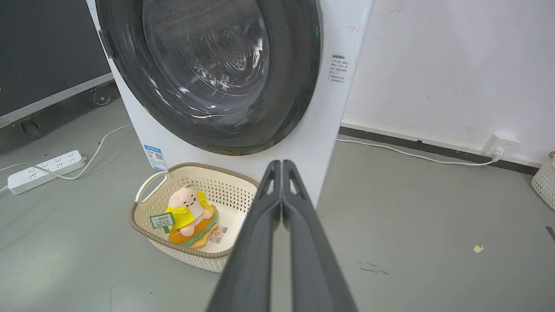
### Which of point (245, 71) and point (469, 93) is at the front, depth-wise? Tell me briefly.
Looking at point (245, 71) and point (469, 93), the camera sits closer to point (245, 71).

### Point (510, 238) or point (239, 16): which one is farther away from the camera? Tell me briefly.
As for point (510, 238) and point (239, 16), the farther away is point (510, 238).

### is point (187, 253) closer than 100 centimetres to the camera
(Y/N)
Y

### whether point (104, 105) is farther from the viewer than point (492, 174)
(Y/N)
Y

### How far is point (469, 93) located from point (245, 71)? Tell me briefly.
In the real scene, point (469, 93) and point (245, 71) are separated by 86.1 centimetres, point to point.

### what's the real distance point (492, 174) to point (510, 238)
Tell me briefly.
The real-world distance between point (492, 174) and point (510, 238) is approximately 34.3 centimetres.

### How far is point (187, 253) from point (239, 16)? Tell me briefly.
Going straight from point (187, 253) to point (239, 16) covers 49.1 centimetres.

